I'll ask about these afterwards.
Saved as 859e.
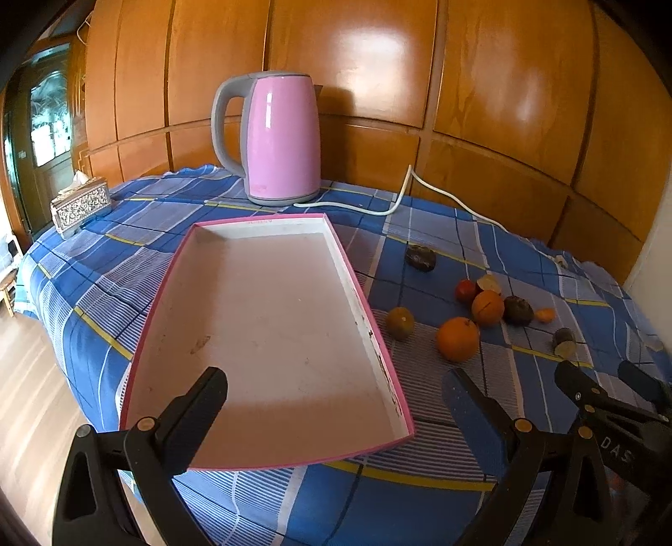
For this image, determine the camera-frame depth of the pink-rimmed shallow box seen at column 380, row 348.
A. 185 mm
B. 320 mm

A

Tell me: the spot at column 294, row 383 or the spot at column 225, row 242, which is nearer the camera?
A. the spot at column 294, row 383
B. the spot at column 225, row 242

A

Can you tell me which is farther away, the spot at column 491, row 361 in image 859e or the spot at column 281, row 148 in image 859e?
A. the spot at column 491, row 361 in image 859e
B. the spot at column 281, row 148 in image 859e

B

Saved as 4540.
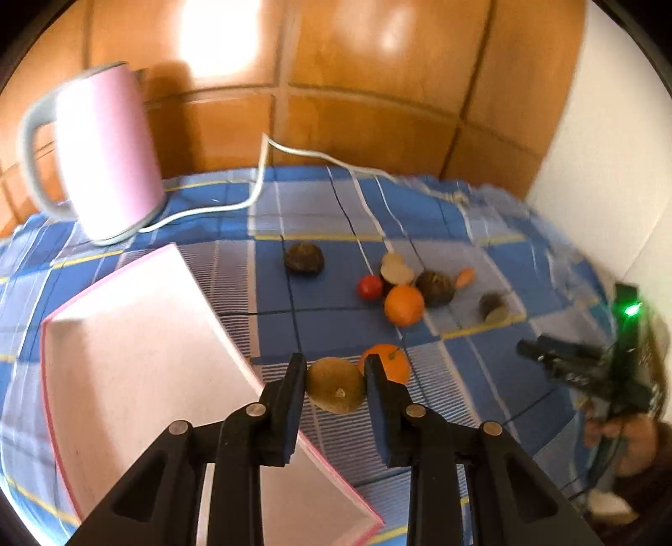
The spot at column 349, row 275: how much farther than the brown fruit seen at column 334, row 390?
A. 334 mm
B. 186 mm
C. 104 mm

B

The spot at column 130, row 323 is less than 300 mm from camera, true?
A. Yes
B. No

A

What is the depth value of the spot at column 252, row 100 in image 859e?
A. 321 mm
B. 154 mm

A

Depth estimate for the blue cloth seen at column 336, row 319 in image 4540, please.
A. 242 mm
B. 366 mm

A

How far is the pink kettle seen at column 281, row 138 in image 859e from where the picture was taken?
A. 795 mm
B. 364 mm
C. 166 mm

B

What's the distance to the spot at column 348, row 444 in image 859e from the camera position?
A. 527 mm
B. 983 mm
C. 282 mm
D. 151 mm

D

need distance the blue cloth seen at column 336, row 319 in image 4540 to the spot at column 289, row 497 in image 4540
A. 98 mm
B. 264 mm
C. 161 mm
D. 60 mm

C

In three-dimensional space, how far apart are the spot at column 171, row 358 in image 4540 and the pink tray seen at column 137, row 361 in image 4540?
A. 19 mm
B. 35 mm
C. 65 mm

B

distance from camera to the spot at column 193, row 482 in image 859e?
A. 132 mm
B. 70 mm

A

